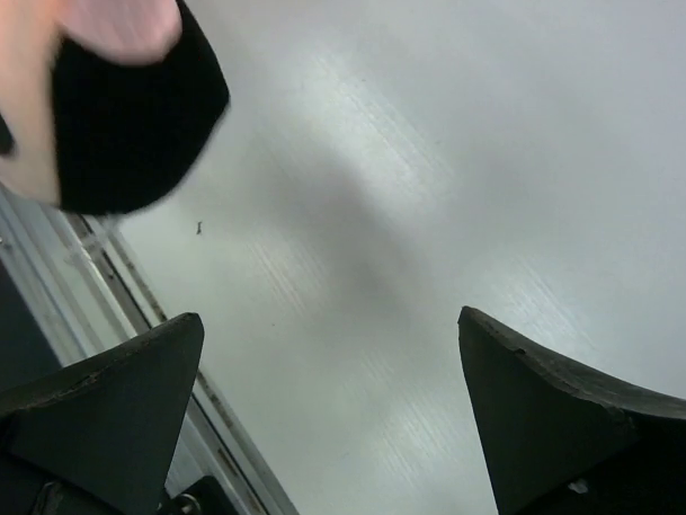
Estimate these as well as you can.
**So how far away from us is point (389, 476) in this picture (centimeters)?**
36.2 centimeters

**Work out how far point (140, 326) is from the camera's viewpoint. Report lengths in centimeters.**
42.4 centimeters

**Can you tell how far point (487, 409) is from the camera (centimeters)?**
11.9 centimeters

